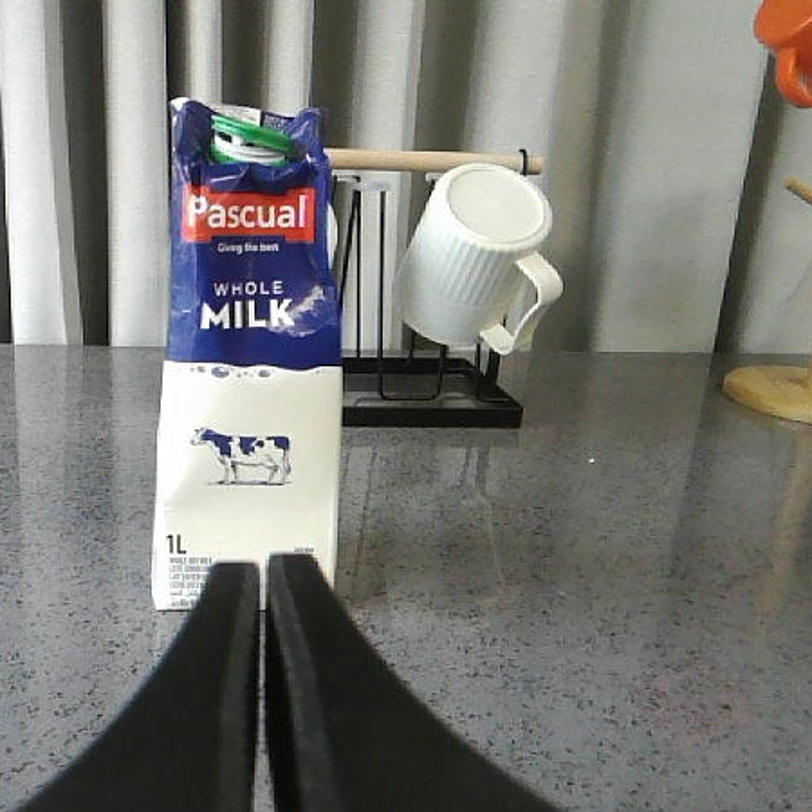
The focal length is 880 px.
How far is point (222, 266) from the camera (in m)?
0.314
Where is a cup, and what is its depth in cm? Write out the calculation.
Pixel: (470, 262)
Edge pixels: (452, 345), (524, 177)
Span in the image = √((524 − 452)² + (345 − 177)²) = 183 px
True span ≈ 11.6 cm
Depth = focal length × true span / span in the image = 880 × 11.6 / 183 = 55.8 cm
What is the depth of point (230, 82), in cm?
71.2
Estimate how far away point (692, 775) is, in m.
0.286
